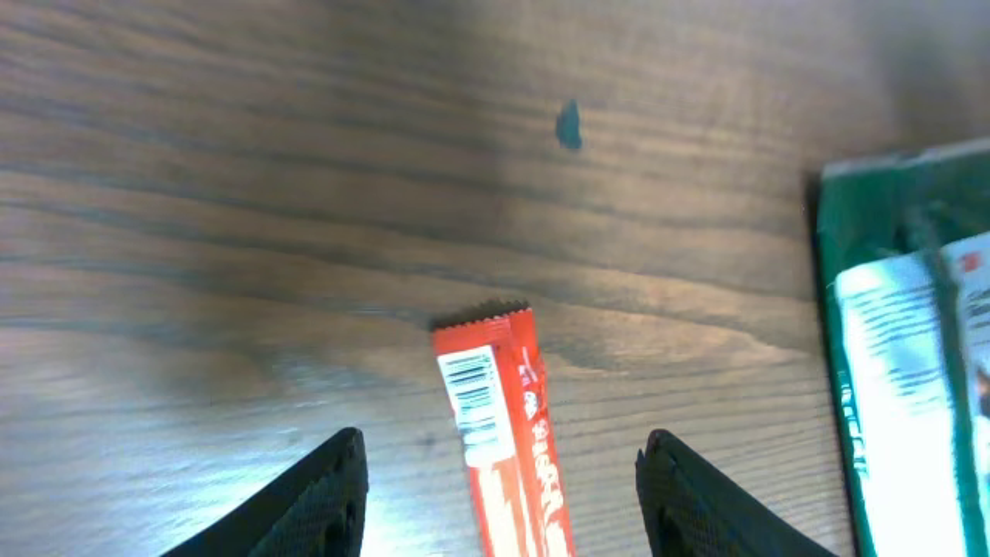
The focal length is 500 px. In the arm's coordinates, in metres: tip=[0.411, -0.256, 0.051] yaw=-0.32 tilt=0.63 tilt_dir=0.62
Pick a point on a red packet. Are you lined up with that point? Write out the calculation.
Red packet: pixel (492, 370)
Where the gripper would land if it went straight down: (416, 397)
Error right in the image ≈ 0.022 m
Error up in the image ≈ 0.007 m
Image right, in the arm's axes = (cos(yaw), sin(yaw)) = (cos(-0.32), sin(-0.32)) = (0.949, -0.315)
Image up, in the arm's axes = (-sin(yaw), cos(yaw)) = (0.315, 0.949)
Move = error right · image right + error up · image up = 0.022 · (0.949, -0.315) + 0.007 · (0.315, 0.949) = (0.023, 0.000) m
Goal = tip + move = (0.411, -0.256) + (0.023, 0.000) = (0.434, -0.256) m
Length of the move = √(0.023² + 0.000²) = 0.023 m
Lined up (within 0.02 m)? 0.023 ≥ 0.02, so no
